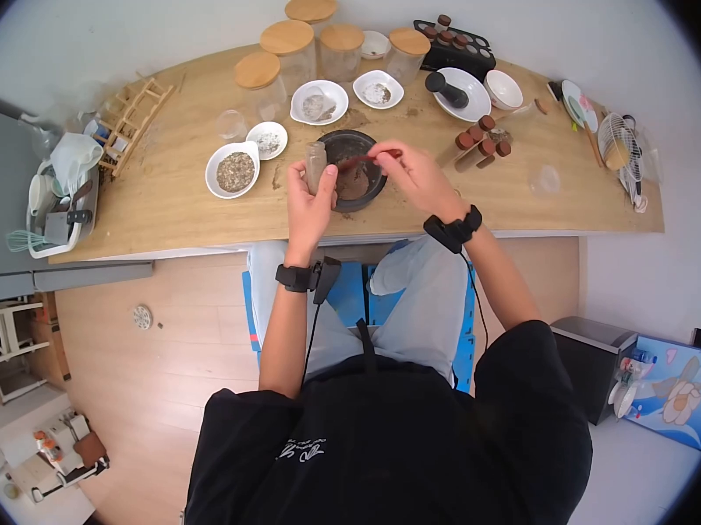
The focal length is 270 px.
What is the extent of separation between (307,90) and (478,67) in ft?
1.41

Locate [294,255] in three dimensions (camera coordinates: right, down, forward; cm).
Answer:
(-7.5, -0.9, 35.5)

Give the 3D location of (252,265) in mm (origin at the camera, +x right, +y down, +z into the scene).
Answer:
(-227, 6, 597)

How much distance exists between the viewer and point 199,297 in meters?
1.26

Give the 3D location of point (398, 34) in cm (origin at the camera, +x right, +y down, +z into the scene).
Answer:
(10.6, -47.0, 40.0)

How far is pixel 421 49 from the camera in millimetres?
398

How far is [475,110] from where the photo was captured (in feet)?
1.68

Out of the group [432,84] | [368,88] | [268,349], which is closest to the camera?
[268,349]

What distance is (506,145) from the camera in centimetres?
43.2

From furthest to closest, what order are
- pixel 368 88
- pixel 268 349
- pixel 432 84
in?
pixel 368 88, pixel 432 84, pixel 268 349

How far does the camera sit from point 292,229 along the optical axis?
14.05 inches

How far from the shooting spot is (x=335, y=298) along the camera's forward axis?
3.520 feet

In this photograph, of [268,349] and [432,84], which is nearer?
[268,349]

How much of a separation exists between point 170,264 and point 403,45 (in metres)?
1.42

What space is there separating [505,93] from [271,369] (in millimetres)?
804

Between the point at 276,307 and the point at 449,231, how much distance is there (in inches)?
10.86

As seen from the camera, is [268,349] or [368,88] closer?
[268,349]

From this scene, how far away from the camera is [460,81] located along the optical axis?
0.48 metres

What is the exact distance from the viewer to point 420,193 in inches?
13.11

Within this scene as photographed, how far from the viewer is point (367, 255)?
1372mm

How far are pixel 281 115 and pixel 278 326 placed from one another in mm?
429

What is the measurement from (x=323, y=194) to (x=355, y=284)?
2.525 feet
